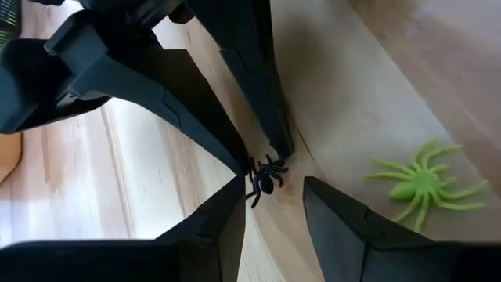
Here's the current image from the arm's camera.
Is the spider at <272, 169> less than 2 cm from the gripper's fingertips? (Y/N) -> Y
